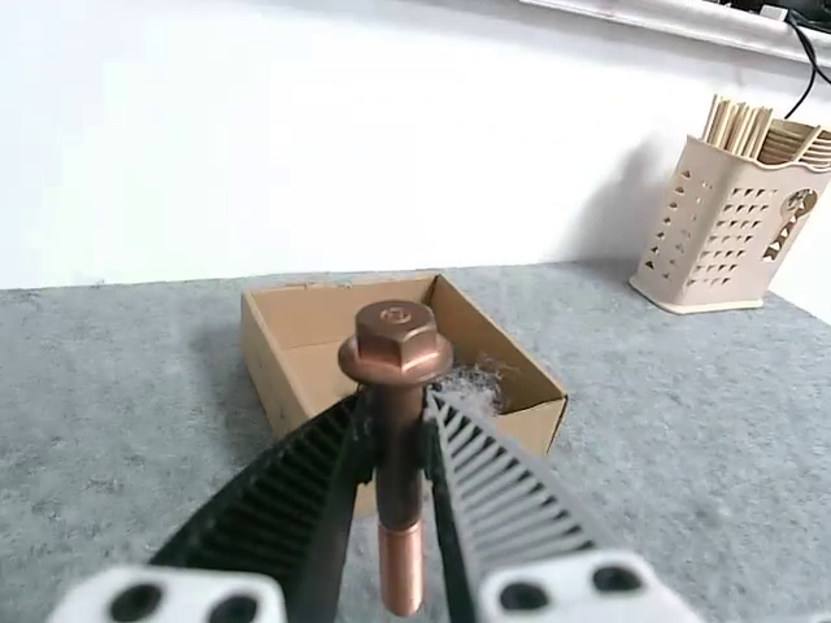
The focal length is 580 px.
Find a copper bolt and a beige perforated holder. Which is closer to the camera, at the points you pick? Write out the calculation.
Copper bolt: pixel (396, 430), depth ≈ 11.4 cm
Beige perforated holder: pixel (727, 214), depth ≈ 54.3 cm
Depths: 11.4 < 54.3
Closer to the camera: copper bolt
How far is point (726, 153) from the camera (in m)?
0.526
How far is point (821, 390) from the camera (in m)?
0.502
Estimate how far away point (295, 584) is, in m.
0.077
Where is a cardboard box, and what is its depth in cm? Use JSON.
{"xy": [305, 343], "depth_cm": 42.1}
